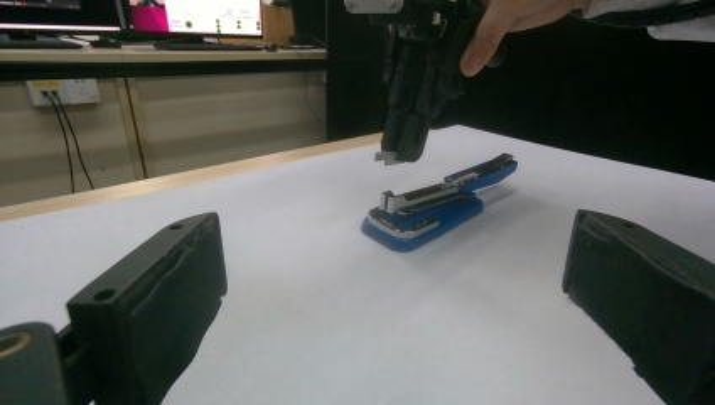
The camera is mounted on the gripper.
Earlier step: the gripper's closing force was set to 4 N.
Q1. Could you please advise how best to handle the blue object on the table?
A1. Grip its sides gently, avoiding pinch points

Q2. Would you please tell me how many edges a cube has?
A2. A cube has twelve edges.

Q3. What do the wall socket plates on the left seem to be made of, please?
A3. White plastic

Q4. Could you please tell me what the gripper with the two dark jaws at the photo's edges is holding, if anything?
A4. Its jaws are open and it isn't holding anything.

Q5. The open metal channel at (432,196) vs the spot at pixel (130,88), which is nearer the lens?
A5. The open metal channel at (432,196).

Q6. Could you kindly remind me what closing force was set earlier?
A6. 4 N

